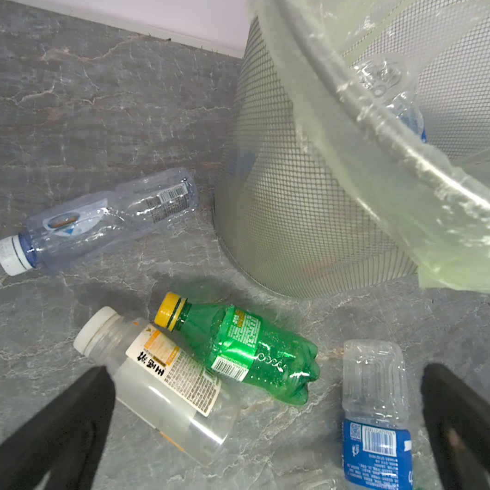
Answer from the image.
Measured from the fingertips, the green bottle is 7.9 in away.
The gripper is lined up with the blue label once it moves 4.3 in right and 8.8 in down.
Taken left-right from the claw, the white cap at [10, 254] is located 8.5 in left.
